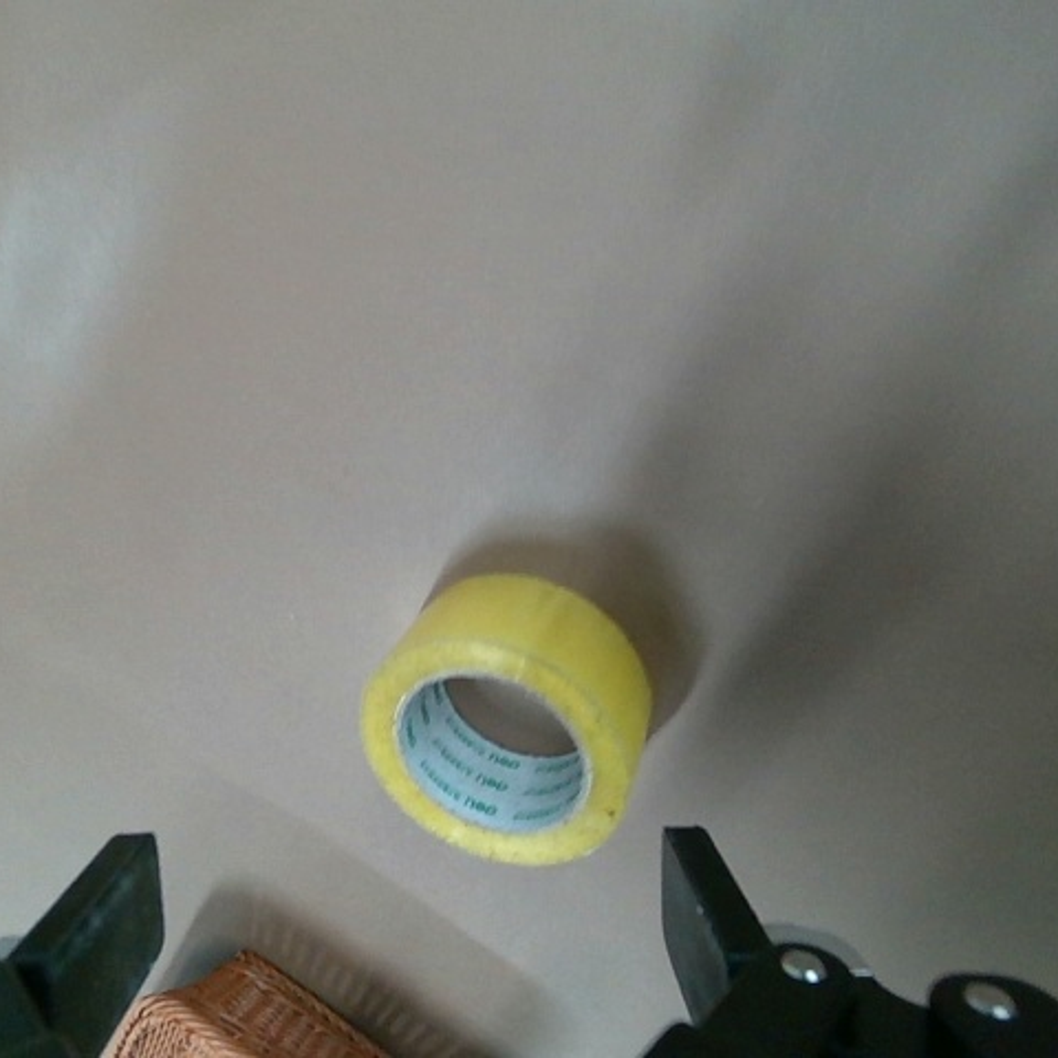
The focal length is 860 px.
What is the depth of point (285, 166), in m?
0.314
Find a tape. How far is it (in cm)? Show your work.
Location: (508, 805)
Edge pixels: (433, 832), (601, 610)
Span in the image = sqrt((601 - 433)^2 + (832 - 610)^2) = 278 px
Actual span: about 11.8 cm
Depth = focal length * actual span / span in the image = 860 * 11.8 / 278 = 36.5 cm
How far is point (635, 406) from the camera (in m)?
0.306
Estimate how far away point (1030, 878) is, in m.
0.328
